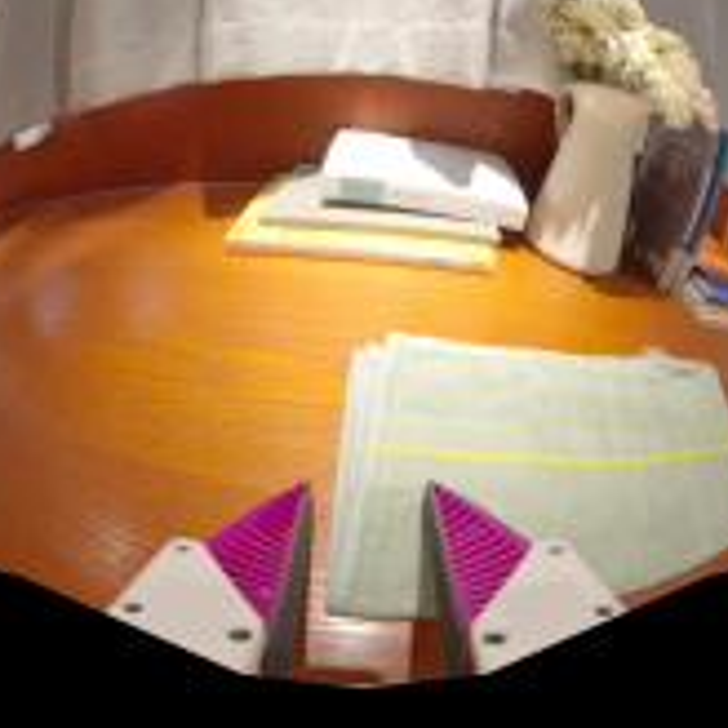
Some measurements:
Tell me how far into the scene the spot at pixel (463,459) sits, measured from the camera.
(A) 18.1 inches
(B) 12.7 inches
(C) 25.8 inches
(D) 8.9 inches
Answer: (D) 8.9 inches
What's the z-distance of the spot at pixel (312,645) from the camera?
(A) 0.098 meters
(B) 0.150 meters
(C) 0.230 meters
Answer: (B) 0.150 meters
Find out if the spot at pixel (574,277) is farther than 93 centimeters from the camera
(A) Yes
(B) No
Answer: (B) No
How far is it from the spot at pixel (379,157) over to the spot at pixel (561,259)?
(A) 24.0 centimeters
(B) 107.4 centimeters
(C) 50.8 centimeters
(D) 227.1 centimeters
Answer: (A) 24.0 centimeters
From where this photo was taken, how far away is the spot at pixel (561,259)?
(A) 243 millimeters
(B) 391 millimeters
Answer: (B) 391 millimeters
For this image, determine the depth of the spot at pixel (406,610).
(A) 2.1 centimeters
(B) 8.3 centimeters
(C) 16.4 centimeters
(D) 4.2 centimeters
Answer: (C) 16.4 centimeters
